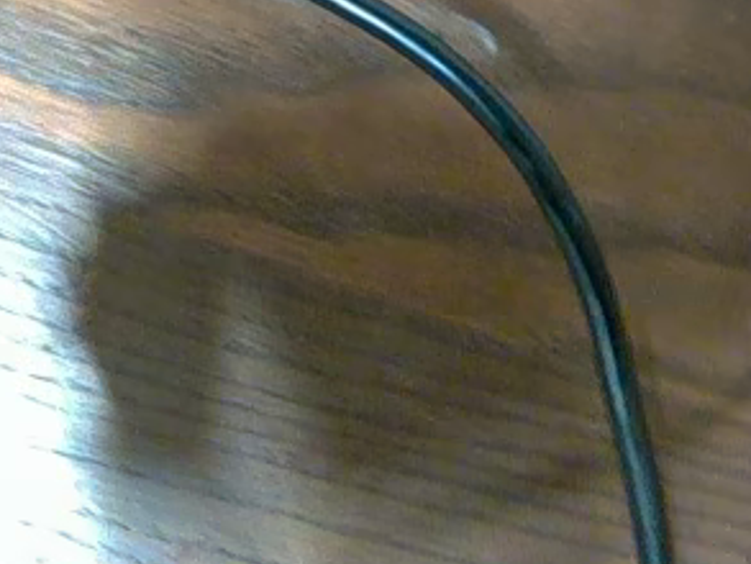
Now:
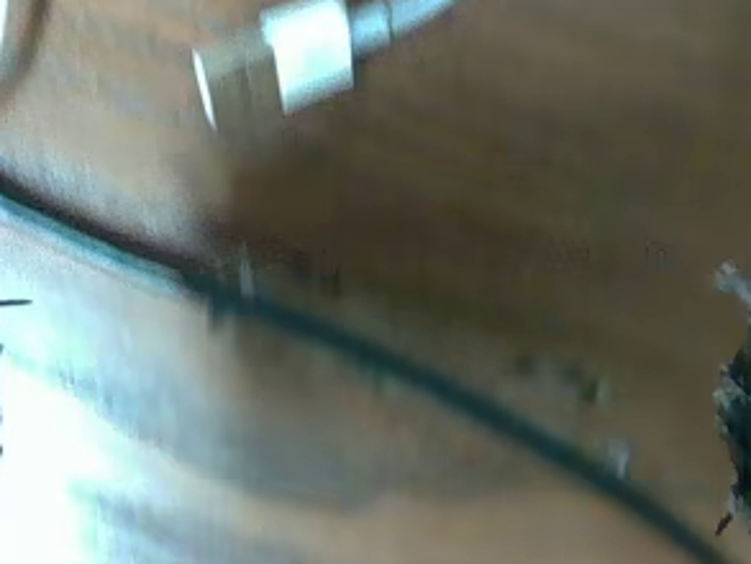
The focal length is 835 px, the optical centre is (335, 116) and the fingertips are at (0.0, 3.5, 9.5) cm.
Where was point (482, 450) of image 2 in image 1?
[333, 43]
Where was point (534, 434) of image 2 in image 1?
[387, 17]
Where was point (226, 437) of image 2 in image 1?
[48, 39]
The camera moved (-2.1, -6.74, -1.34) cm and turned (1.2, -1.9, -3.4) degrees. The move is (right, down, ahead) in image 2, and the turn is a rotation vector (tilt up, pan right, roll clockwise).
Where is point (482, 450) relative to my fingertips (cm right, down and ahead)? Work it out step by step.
In image 1: (333, 43)
Lens distortion: small
With the camera's turn undone = (333, 43) rotated by (-1.2, 1.9, 3.4) degrees = (364, 61)
Disparity in y = 61 - 450 = -389 px
Pixels from centre = 61 - 116 = -55 px
Depth = (focal length * move down - pixels from centre * move ahead) / disparity = (835 * (-6.74) - (-55) * (-1.34)) / (-389) = (-5627.9 - 73.7) / (-389) = -5701.6 / (-389) = 14.7 cm
Right of the camera = (x - centre x) * depth / focal length = (482 - 335) * 14.7 / 835 = 2.6 cm
Down from the camera = (y - centre y) * depth / focal length = (450 - 116) * 14.7 / 835 = 5.9 cm
Offset = (right, down, depth) - fingertips = (2.6, 5.9, 14.7) - (0.0, 3.5, 9.5) = (2.6, 2.4, 5.2) cm
Between the fingers? no
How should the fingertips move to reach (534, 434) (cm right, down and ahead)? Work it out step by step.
In image 1: (387, 17)
Lens distortion: small
With the camera's turn undone = (387, 17) rotated by (-1.2, 1.9, 3.4) degrees = (420, 39)
Disparity in y = 39 - 434 = -395 px
Pixels from centre = 39 - 116 = -77 px
Depth = (focal length * move down - pixels from centre * move ahead) / disparity = (835 * (-6.74) - (-77) * (-1.34)) / (-395) = (-5627.9 - 103.18) / (-395) = -5731.08 / (-395) = 14.5 cm
Right of the camera = (x - centre x) * depth / focal length = (534 - 335) * 14.5 / 835 = 3.5 cm
Down from the camera = (y - centre y) * depth / focal length = (434 - 116) * 14.5 / 835 = 5.5 cm
Offset = (right, down, depth) - fingertips = (3.5, 5.5, 14.5) - (0.0, 3.5, 9.5) = (3.5, 2.0, 5.0) cm
Between the fingers? no
